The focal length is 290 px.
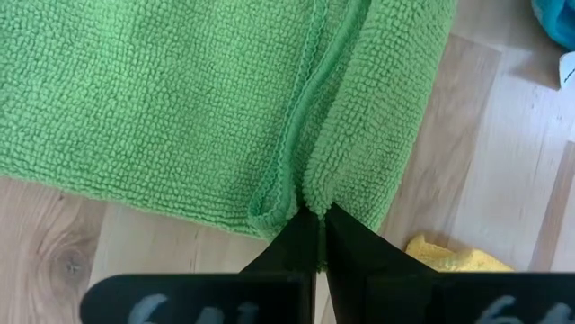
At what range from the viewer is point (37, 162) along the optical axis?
0.318ft

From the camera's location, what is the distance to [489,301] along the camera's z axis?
35 millimetres

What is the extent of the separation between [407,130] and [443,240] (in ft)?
0.165

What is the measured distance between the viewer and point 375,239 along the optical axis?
73 millimetres

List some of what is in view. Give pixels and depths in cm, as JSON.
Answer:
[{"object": "green towel", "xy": [180, 99], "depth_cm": 10.3}]

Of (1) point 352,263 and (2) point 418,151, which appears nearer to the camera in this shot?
(1) point 352,263

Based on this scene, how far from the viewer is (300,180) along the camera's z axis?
0.101 meters

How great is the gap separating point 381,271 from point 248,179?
0.060m

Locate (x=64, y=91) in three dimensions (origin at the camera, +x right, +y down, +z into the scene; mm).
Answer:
(-78, -25, 99)

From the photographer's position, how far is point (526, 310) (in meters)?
0.036

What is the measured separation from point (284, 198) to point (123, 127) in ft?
0.200

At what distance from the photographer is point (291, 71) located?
0.354ft

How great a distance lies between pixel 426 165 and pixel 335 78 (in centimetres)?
5.0

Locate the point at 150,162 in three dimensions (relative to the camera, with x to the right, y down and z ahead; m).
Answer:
(-0.049, -0.001, 0.102)

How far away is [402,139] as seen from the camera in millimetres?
104

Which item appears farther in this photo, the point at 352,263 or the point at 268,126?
the point at 268,126

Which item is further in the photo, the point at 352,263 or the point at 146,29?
the point at 146,29

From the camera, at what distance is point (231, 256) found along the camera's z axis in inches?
4.31
